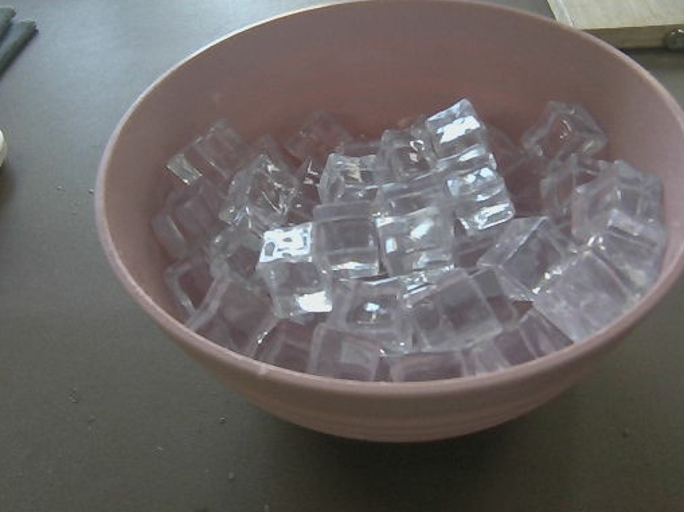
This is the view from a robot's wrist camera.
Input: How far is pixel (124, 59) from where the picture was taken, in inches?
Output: 17.8
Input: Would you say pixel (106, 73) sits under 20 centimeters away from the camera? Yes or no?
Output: no
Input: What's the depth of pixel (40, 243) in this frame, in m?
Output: 0.331
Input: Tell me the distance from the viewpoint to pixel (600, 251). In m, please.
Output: 0.188
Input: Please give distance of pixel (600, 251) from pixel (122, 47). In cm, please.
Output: 39.9
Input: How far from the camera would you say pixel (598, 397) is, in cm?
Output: 24.8
